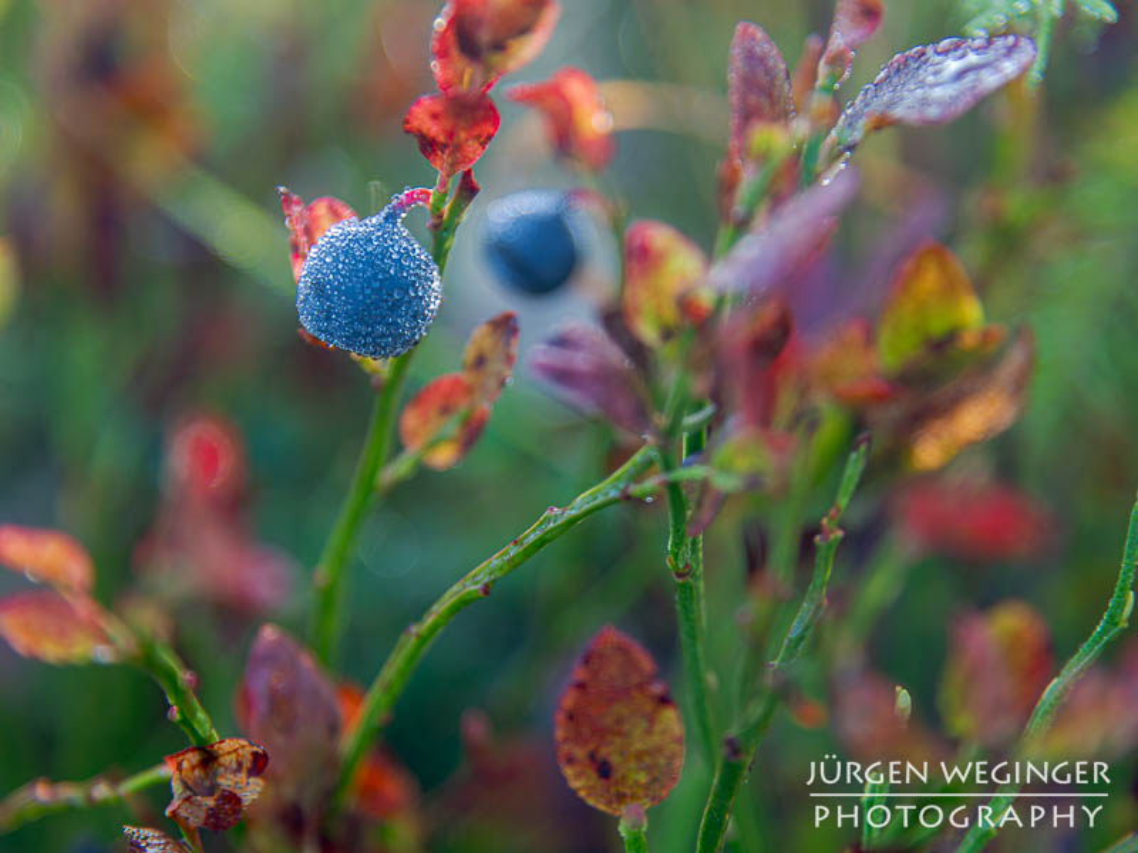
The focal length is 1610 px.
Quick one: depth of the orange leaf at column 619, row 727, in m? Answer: Approx. 0.099 m
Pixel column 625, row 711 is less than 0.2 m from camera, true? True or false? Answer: True
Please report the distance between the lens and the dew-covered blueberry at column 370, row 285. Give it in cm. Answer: Approx. 9.0 cm
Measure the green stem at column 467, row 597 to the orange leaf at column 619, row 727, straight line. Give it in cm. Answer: Approx. 1.3 cm
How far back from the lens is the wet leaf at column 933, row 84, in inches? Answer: Approx. 3.4 in
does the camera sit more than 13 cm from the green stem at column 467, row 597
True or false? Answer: False
